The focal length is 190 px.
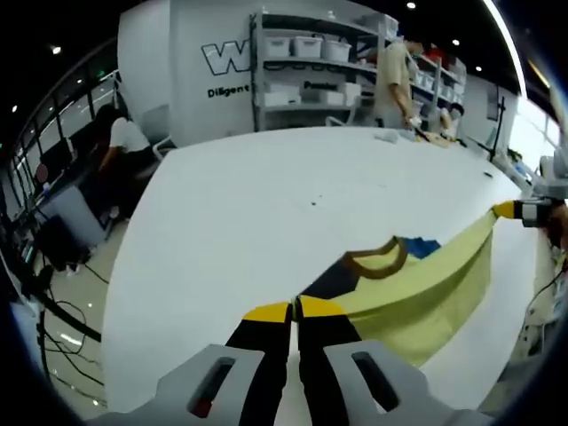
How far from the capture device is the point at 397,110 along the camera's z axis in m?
1.044

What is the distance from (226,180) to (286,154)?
235 millimetres

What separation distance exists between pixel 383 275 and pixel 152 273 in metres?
0.411

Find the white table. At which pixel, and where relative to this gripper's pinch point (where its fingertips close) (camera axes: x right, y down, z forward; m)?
(257, 204), offset (-0.065, -0.068, 0.296)

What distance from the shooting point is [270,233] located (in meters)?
0.354

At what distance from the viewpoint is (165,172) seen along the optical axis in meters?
0.576

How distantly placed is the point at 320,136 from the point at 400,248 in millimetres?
640

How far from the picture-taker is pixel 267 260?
30.7 centimetres

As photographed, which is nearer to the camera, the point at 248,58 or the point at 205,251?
the point at 205,251

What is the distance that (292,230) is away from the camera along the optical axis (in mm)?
359

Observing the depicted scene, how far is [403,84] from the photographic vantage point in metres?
0.993

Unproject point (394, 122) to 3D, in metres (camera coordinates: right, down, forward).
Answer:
(0.755, -0.635, 1.074)

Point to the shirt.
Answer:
[417, 285]

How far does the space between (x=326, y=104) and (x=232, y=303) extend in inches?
87.57

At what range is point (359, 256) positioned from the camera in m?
0.300

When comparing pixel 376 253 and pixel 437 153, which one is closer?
pixel 376 253

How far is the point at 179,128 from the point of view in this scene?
193.6cm

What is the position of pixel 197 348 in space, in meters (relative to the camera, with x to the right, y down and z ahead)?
(-0.124, 0.186, 0.186)

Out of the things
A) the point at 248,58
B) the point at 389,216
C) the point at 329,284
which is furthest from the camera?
the point at 248,58
